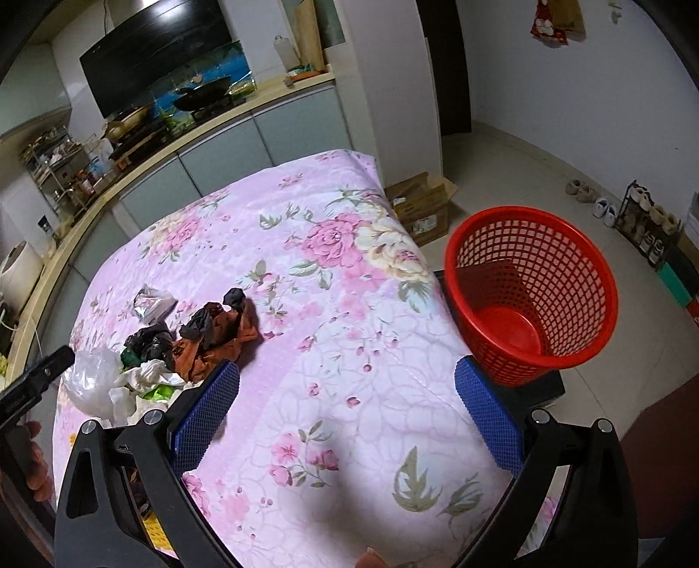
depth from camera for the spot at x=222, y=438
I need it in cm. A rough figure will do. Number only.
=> 18
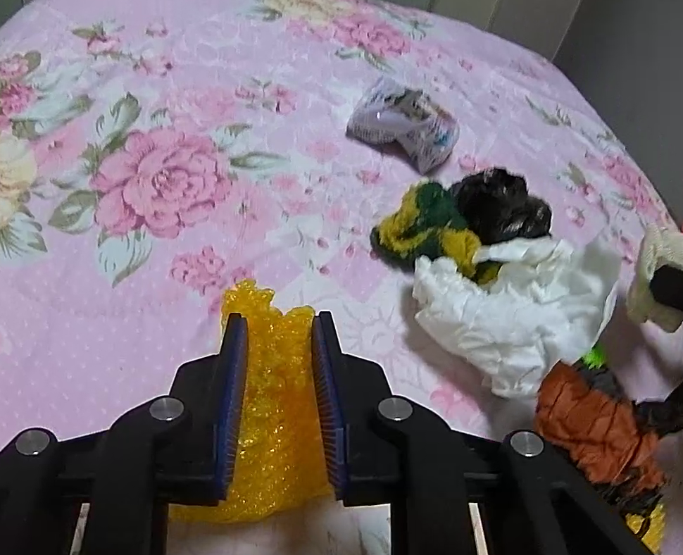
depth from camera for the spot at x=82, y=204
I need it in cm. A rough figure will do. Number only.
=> 19
